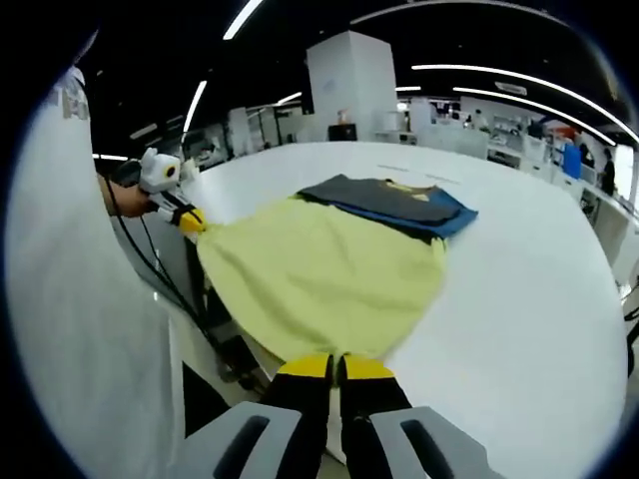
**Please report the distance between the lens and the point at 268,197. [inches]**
19.6

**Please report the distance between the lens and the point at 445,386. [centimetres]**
10.7

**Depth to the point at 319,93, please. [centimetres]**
274.2

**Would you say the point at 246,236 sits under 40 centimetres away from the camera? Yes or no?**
Yes.

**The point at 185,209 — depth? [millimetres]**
316

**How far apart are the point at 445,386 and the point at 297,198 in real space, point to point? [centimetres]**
41.2

